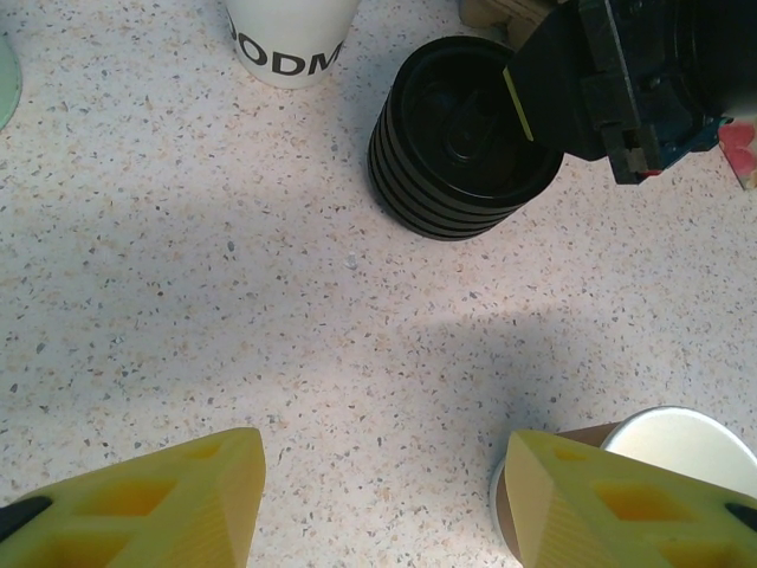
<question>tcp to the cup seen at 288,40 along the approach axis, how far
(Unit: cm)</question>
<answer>Around 19.6cm forward.</answer>
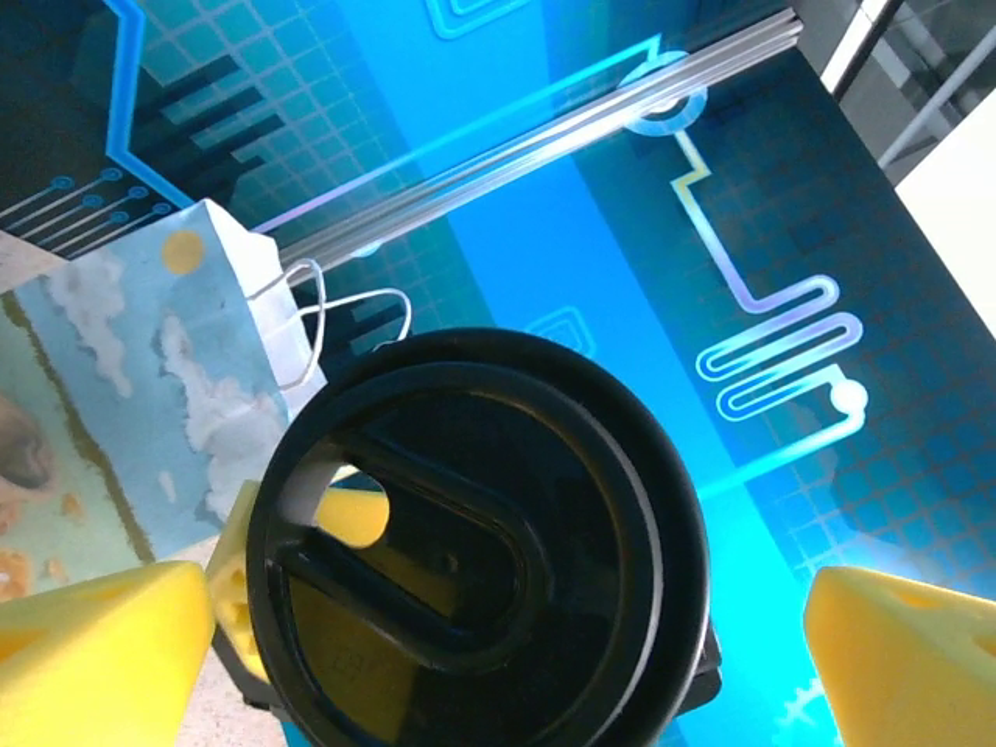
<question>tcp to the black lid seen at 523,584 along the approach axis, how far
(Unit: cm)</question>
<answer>Around 0.5cm forward.</answer>
